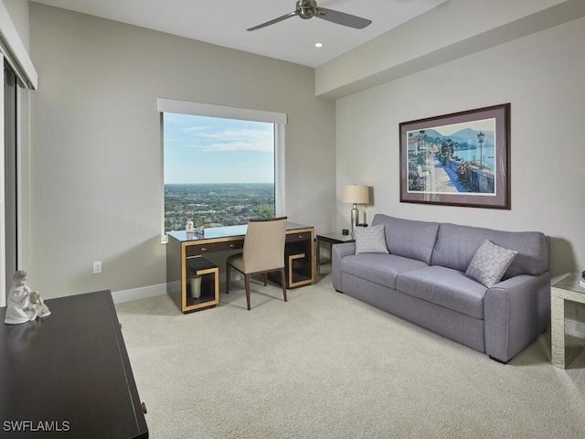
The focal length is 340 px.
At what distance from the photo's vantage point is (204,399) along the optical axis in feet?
6.49

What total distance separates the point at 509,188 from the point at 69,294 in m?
4.30

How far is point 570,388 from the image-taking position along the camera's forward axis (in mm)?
2023

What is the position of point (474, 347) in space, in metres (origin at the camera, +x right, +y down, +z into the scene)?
(1.32, 0.93, 2.48)

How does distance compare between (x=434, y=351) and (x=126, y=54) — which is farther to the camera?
(x=126, y=54)

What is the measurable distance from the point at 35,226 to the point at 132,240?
848 millimetres

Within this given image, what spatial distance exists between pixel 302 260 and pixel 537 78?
9.51 feet

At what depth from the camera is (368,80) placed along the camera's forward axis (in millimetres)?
4066

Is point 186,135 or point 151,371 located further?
point 186,135

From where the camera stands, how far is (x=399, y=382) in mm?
2121

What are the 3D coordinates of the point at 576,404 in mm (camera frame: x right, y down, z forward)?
(1558, 1016, 1877)

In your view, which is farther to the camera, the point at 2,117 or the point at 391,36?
the point at 391,36

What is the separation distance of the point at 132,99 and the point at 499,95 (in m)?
3.58

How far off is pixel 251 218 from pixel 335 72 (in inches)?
85.5

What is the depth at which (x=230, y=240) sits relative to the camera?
3.51m

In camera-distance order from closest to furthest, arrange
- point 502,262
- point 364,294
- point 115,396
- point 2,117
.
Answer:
point 115,396 < point 2,117 < point 502,262 < point 364,294

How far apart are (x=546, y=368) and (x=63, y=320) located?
9.18 ft

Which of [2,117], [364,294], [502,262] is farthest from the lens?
[364,294]

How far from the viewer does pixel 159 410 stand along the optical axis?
6.16 ft

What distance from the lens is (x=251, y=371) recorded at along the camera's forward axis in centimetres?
227

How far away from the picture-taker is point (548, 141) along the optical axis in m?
2.83

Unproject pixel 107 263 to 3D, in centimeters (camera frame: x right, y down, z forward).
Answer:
(-190, 46, 352)

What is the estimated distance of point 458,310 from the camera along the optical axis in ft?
8.37
